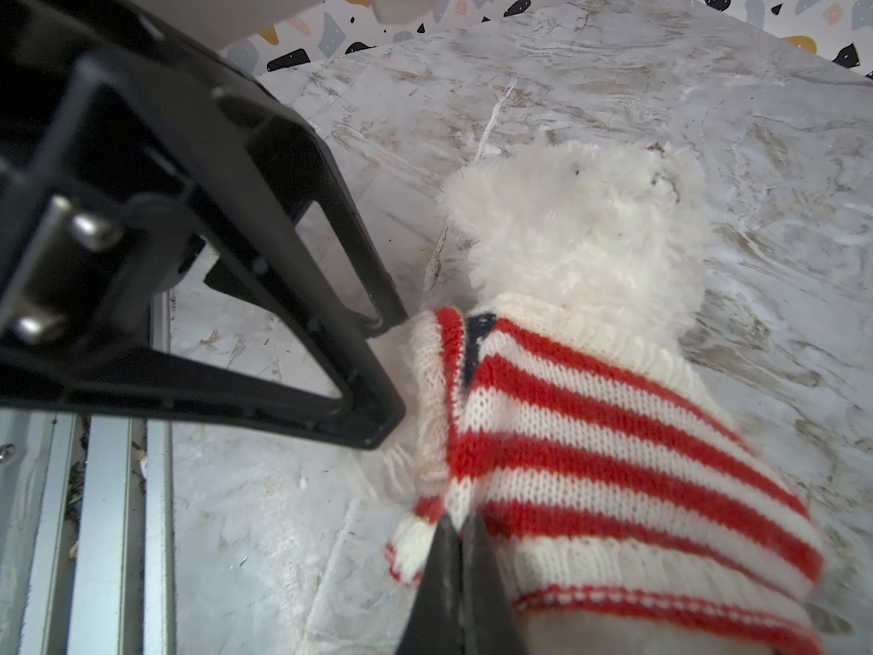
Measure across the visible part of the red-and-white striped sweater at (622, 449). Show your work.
Real size ≈ 7.3 cm
Edge pixels: (596, 612), (641, 340)
Apparent size = sqrt((641 - 596)^2 + (612 - 340)^2) = 276 px
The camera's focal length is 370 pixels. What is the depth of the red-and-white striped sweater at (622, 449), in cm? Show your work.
Depth = focal length * real size / apparent size = 370 * 7.3 / 276 = 9.8 cm
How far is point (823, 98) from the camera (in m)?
0.38
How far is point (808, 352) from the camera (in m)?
0.22
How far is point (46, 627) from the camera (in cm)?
15.9
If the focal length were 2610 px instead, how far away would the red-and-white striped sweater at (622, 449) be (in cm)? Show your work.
Depth = focal length * real size / apparent size = 2610 * 7.3 / 276 = 69.0 cm
